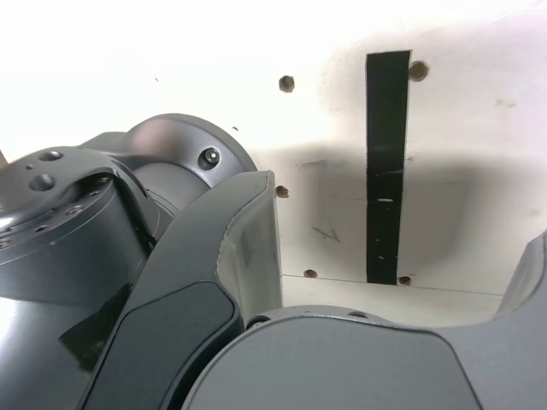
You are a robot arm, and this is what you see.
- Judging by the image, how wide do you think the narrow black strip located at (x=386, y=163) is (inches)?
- 0.8 inches
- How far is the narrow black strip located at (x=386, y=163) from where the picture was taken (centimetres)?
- 18.5 centimetres
